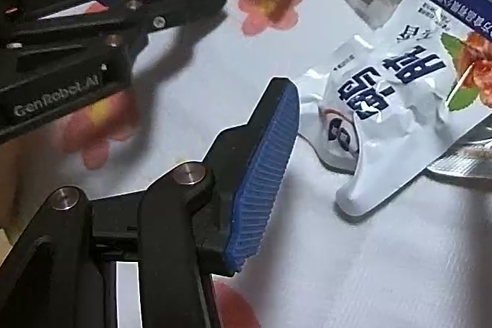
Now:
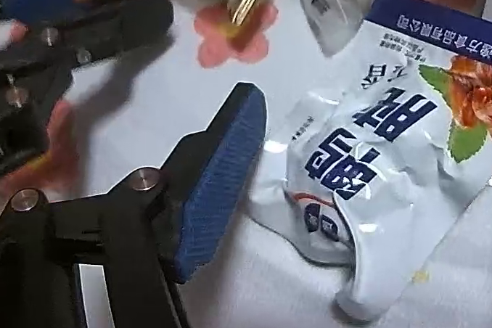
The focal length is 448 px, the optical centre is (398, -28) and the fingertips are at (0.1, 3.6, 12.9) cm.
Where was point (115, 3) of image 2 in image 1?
out of view
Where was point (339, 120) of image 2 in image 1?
[371, 61]
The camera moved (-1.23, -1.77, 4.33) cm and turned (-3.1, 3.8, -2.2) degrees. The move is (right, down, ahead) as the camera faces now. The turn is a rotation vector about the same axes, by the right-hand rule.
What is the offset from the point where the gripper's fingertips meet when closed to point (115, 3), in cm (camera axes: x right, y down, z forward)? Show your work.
Same point in image 1: out of view, so can't triangulate
Estimated depth: about 12.4 cm
Right of the camera: about -9.2 cm
Down from the camera: about 1.0 cm
Offset = (right, down, depth) - fingertips = (-9.2, 1.0, 12.4) - (0.1, 3.6, 12.9) = (-9.3, -2.6, -0.5) cm
Would the fingertips close on that exact spot? no
